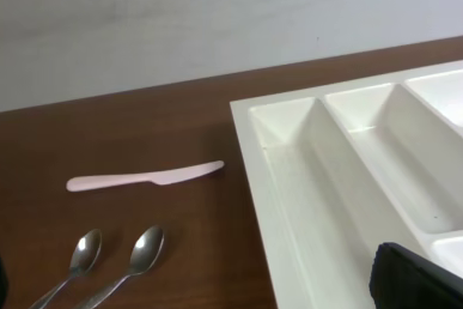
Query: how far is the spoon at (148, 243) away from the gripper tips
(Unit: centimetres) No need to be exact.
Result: about 23 centimetres
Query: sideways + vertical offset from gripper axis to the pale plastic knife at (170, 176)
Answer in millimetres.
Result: 22 millimetres to the left, 154 millimetres down
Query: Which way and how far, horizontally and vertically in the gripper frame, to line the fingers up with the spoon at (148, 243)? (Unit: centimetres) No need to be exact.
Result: 3 centimetres to the left, 15 centimetres down
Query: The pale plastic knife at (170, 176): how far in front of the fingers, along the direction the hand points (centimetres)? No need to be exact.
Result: about 28 centimetres
